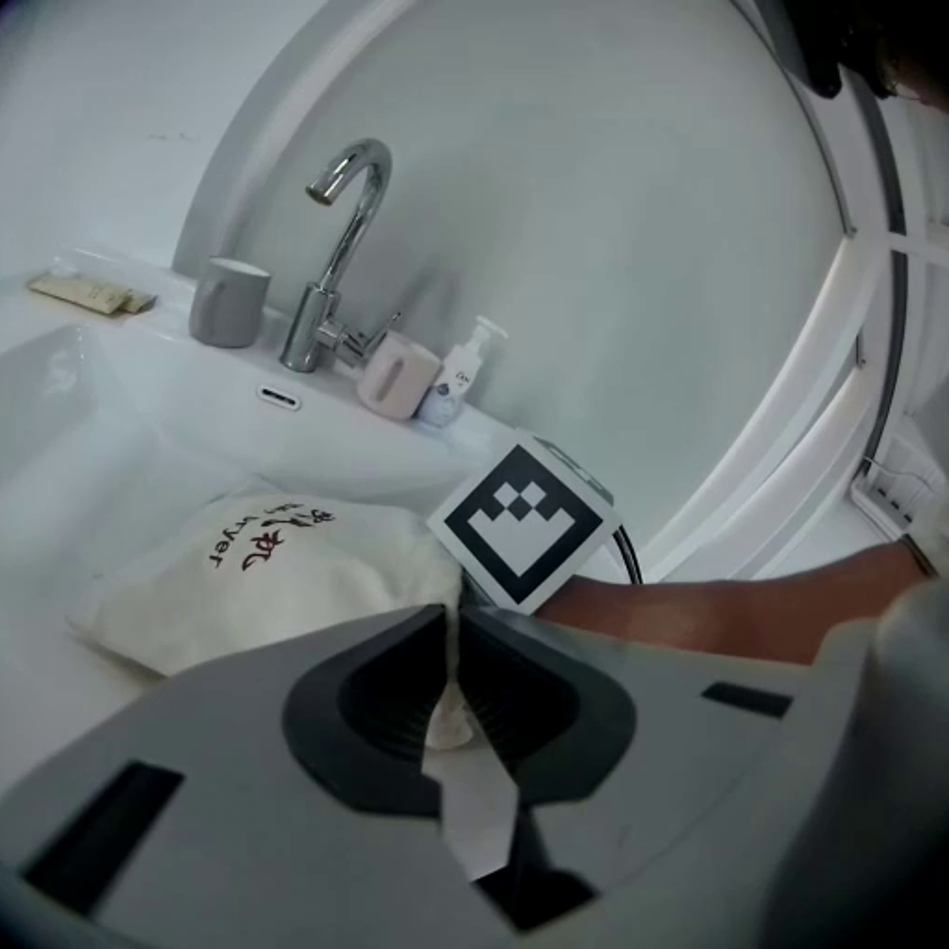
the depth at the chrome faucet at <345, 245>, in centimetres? 25.4
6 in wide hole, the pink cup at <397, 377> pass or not yes
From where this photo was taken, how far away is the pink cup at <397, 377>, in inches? 12.6
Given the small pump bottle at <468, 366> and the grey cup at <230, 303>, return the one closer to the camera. grey cup
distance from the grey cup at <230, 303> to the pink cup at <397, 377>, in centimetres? 21.2
